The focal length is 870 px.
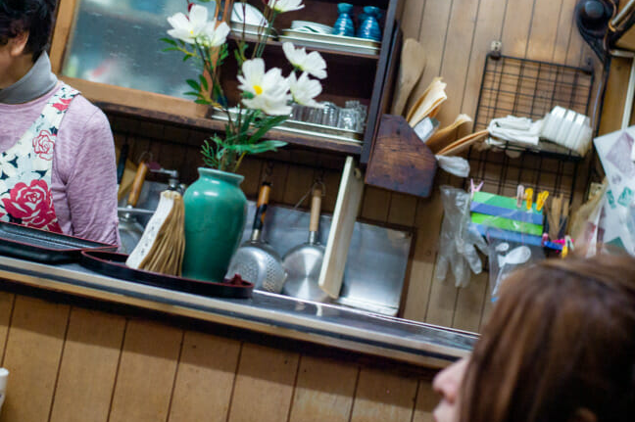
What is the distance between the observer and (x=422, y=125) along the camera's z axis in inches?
121

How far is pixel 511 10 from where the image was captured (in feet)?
10.6

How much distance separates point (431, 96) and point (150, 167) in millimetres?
1058

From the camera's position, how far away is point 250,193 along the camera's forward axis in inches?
127

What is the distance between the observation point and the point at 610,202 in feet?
8.62

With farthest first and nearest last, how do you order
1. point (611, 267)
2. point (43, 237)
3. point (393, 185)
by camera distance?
point (393, 185) > point (43, 237) > point (611, 267)

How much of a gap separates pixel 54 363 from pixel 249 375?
307 mm

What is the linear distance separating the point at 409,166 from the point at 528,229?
0.46 meters

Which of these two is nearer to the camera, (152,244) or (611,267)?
(611,267)

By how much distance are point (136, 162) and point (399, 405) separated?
2134 mm

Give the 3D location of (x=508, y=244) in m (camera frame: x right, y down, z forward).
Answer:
(0.67, 0.11, 3.06)

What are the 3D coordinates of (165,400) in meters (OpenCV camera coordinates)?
(-0.23, 0.29, 1.35)

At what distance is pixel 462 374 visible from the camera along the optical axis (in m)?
0.84

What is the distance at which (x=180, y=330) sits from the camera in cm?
135

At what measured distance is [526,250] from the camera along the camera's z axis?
119 inches

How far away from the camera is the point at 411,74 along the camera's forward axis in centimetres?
314

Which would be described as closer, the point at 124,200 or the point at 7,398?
the point at 7,398

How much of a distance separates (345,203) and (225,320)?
1.64 m

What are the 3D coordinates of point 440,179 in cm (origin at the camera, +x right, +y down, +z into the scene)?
(45, -12, 320)

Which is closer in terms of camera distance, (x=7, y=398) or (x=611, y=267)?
(x=611, y=267)

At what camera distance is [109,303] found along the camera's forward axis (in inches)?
53.0

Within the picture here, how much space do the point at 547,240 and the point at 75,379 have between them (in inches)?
79.3

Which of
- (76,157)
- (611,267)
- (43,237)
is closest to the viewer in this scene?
(611,267)
